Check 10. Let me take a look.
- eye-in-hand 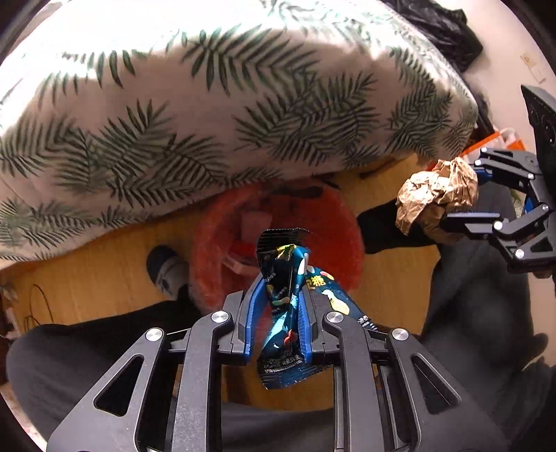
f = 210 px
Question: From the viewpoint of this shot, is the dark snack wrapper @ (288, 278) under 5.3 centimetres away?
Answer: no

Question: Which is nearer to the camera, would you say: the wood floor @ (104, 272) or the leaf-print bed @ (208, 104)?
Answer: the leaf-print bed

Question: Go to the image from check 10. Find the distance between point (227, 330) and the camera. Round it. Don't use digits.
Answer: seven centimetres

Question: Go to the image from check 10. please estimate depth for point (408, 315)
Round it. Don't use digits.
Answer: seventy-three centimetres

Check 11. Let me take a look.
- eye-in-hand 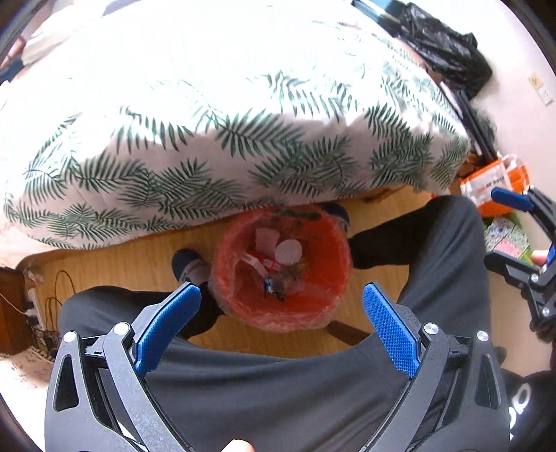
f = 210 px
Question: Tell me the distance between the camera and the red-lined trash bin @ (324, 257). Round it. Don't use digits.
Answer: fifty-nine centimetres

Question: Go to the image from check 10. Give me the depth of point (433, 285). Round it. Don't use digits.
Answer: twenty-six centimetres

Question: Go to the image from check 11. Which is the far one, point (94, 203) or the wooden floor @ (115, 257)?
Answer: the wooden floor @ (115, 257)

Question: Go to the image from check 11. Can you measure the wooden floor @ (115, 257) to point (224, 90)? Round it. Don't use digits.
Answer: seventy-four centimetres

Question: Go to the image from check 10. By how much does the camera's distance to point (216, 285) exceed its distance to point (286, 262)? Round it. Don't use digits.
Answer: twenty-two centimetres

